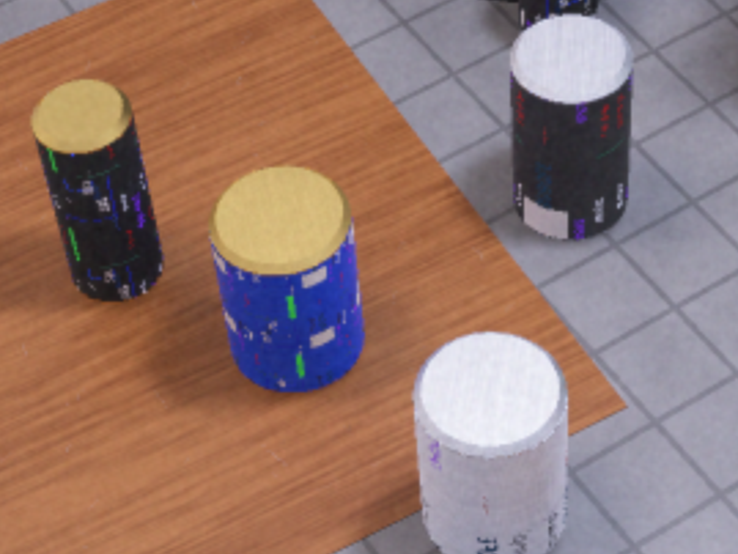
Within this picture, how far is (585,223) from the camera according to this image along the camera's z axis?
1.23m

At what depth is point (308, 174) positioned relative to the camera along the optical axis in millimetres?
1141

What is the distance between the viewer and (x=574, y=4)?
129.9 cm

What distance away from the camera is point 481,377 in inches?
41.41

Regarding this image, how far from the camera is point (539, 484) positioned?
1.06m

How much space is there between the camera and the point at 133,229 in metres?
1.19

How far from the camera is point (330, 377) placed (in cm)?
118.1

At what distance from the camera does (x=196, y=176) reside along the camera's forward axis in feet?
4.24

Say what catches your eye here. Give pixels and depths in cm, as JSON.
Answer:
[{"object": "can", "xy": [572, 127], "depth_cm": 116.7}]
